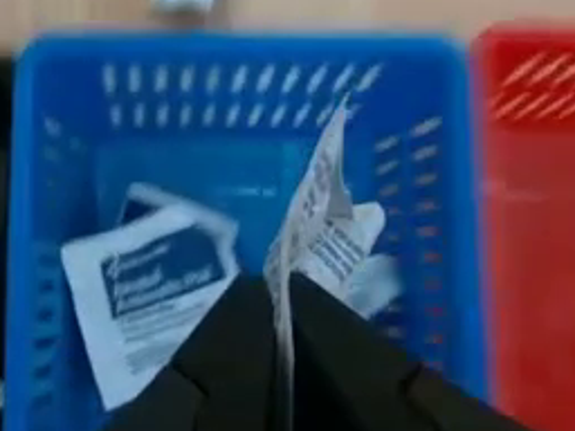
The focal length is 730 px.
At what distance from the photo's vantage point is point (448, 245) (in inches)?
7.51

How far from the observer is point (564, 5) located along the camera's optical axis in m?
0.25

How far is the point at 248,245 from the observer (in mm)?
227

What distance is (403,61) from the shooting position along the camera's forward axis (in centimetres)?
18.9

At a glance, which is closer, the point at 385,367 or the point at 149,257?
the point at 385,367

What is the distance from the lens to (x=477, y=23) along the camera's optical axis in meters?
0.25

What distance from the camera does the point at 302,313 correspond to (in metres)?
0.09

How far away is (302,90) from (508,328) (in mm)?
102

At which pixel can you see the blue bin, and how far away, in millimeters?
(248, 86), 197 millimeters

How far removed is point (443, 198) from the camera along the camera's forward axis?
0.19 meters

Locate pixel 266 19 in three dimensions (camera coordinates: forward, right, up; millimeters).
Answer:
(238, -8, 65)

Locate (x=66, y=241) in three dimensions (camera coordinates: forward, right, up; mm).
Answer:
(192, -60, -7)

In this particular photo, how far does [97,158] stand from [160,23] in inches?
1.95

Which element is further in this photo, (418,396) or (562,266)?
(562,266)

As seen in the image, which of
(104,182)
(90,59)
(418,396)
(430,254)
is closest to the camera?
(418,396)

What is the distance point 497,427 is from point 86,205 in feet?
0.55

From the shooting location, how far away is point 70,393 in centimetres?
19.6

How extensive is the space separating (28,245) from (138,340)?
4.9cm

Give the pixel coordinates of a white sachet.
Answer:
[324,227]
